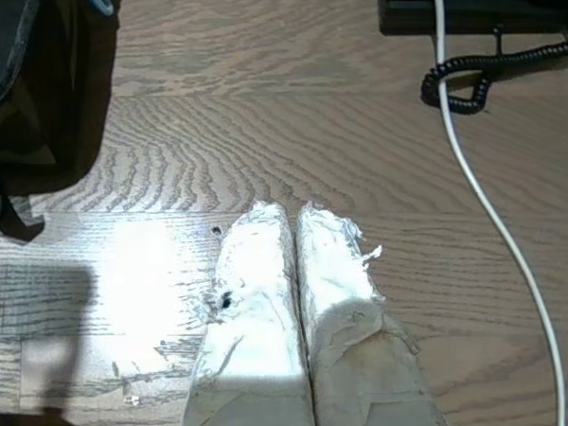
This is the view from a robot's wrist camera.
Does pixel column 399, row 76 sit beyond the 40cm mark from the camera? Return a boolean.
True
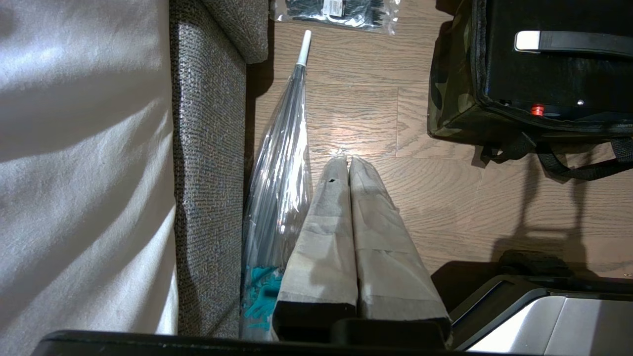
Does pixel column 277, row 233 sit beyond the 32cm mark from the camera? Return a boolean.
True
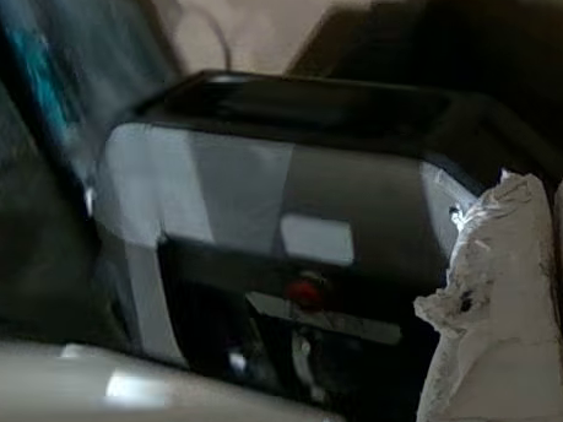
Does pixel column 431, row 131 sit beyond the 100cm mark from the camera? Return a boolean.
False
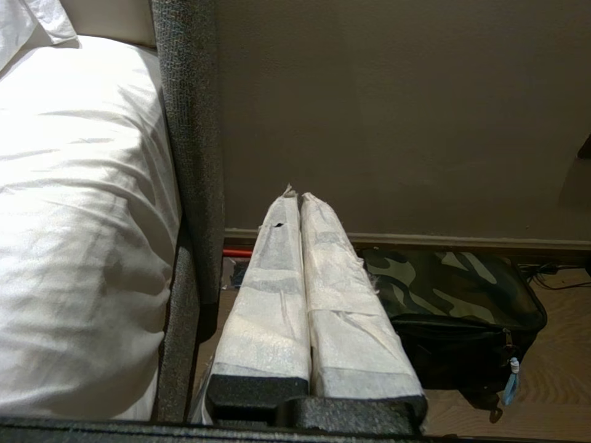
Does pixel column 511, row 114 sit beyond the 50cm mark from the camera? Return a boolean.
True
